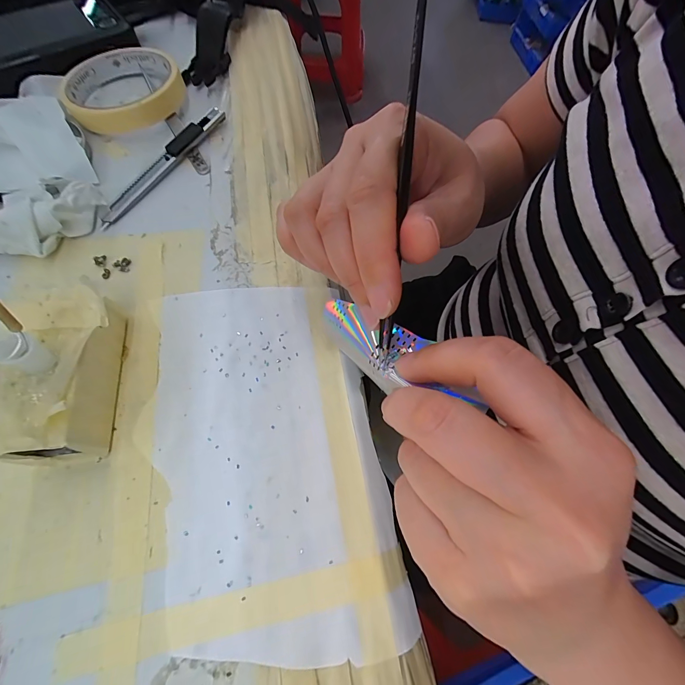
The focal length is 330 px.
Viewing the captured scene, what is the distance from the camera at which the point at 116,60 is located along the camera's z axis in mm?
274

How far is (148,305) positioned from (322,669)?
20.1 cm

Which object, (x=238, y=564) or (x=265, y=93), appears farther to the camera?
(x=265, y=93)

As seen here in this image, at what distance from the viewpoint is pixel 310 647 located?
0.138 meters

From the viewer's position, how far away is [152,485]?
16.0 centimetres

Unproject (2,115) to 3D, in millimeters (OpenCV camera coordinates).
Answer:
(-246, -164, 239)

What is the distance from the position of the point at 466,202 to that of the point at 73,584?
0.808 feet

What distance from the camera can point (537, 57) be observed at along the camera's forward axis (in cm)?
183.0

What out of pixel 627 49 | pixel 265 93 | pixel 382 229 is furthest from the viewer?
pixel 265 93

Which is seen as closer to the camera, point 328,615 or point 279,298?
point 328,615

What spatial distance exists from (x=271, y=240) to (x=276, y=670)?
0.729ft

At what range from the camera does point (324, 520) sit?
157 mm

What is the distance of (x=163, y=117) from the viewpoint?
0.257 meters

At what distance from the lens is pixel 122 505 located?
156 mm

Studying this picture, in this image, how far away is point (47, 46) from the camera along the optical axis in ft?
0.843

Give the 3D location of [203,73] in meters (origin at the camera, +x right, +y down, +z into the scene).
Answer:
(-0.120, -0.231, 0.284)

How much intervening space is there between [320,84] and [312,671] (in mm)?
514

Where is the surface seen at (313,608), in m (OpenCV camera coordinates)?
(-0.013, 0.115, 0.142)

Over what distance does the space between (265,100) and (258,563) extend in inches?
12.96

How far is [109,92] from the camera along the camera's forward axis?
281mm

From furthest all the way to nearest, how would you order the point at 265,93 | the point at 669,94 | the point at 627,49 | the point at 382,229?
the point at 265,93
the point at 627,49
the point at 669,94
the point at 382,229

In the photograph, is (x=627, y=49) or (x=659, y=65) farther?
(x=627, y=49)

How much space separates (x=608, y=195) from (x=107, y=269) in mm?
281
